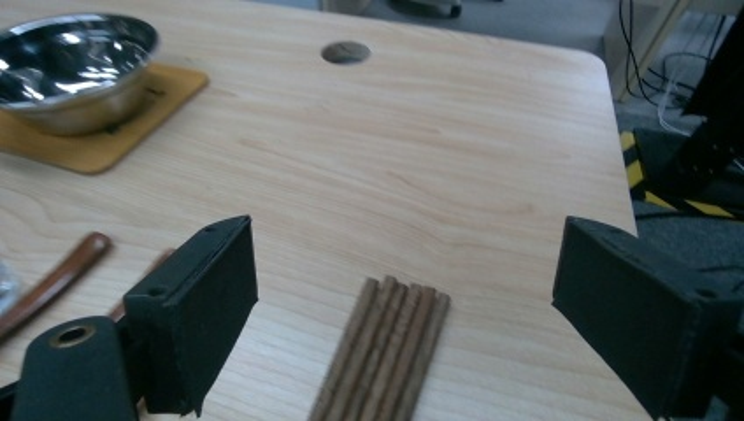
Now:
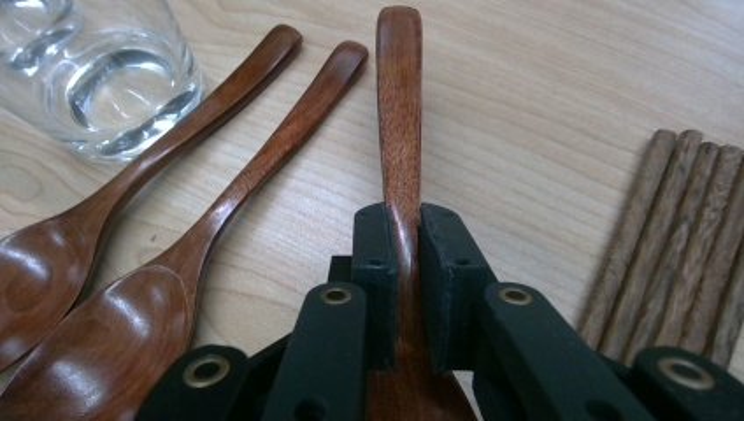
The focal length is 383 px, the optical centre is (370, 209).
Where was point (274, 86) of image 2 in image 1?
[83, 283]
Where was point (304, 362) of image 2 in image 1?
on the gripper
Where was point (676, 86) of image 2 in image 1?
[389, 240]
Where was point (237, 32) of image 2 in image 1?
[60, 239]
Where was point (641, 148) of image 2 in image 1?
[360, 292]
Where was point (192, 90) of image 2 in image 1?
[0, 300]
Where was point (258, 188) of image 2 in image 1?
hidden
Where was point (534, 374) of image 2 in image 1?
on the gripper
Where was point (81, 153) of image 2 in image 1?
out of view
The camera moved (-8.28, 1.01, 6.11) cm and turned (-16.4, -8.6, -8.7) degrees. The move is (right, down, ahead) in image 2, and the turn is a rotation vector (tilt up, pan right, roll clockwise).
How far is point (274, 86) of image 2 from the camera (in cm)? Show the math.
Match in image 1: (83, 283)
Lens distortion: small
Corrected for the turn = (83, 283) rotated by (16.4, 8.6, 8.7) degrees = (165, 135)
Disparity in x = 165 - 274 = -109 px
Pixels from centre = 165 - 370 = -205 px
Depth = (focal length * move right - pixels from centre * move ahead) / disparity = (383 * (-8.28) - (-205) * 6.11) / (-109) = (-3171.24 - (-1252.55)) / (-109) = -1918.69 / (-109) = 17.6 cm
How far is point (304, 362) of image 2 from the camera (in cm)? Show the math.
Match in image 1: it moves with the camera, so can't triangulate
Estimated depth: about 5.4 cm
